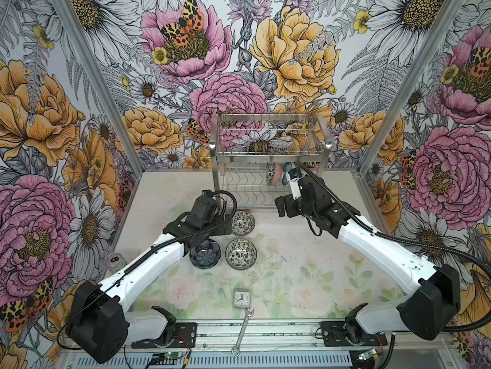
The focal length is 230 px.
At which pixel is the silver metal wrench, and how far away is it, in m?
(248, 315), 0.790 m
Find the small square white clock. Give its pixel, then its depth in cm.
(242, 296), 81.4 cm
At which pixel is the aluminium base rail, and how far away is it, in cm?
(209, 345), 74.3 cm
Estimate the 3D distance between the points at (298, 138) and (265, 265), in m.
0.612
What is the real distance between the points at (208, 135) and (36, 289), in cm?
81.2
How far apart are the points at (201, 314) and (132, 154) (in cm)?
80.4
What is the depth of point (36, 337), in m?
0.639
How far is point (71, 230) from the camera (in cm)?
75.9
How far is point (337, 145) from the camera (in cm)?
117.2
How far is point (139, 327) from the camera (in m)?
0.532
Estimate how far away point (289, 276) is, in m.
0.880
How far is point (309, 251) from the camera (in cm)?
94.9
